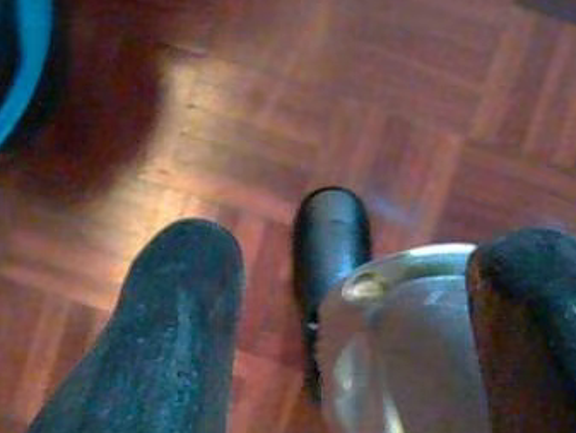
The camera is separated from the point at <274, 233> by 25.7 inches.
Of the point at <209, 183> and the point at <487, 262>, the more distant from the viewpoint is the point at <209, 183>.
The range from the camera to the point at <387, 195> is 25.3 inches.
